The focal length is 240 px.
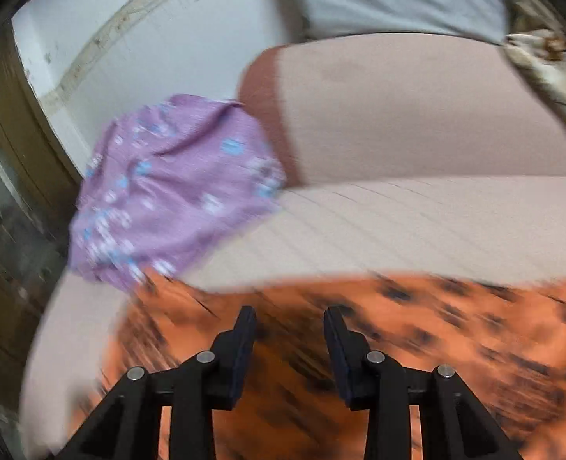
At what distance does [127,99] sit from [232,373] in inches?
34.28

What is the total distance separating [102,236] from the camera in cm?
25.6

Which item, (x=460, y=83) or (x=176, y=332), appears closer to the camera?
(x=176, y=332)

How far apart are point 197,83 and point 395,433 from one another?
738 millimetres

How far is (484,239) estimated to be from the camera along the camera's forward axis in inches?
6.92

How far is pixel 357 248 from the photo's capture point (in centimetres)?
21.5

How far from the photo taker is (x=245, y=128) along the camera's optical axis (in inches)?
11.19

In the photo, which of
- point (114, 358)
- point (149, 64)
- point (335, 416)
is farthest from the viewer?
point (149, 64)

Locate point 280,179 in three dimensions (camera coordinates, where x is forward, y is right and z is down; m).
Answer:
(0.336, -0.003, -0.072)

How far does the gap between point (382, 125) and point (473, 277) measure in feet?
0.732

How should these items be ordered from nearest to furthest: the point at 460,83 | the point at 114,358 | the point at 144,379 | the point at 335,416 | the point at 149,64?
the point at 144,379 → the point at 335,416 → the point at 114,358 → the point at 460,83 → the point at 149,64

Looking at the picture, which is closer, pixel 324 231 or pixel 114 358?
pixel 114 358

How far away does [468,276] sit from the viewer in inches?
6.19

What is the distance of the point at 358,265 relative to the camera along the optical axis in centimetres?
20.0

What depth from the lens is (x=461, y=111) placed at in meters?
0.234

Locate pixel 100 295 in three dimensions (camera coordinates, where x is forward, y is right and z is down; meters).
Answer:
(0.263, -0.265, 0.088)

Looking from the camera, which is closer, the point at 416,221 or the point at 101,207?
the point at 416,221

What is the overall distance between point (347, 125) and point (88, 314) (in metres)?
0.448

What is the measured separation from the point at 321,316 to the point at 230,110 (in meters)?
0.275

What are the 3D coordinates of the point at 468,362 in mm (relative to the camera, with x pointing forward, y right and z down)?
(97, 115, 79)

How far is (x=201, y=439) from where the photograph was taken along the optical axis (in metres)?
0.038

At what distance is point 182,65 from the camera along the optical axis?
508mm

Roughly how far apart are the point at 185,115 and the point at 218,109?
0.046m
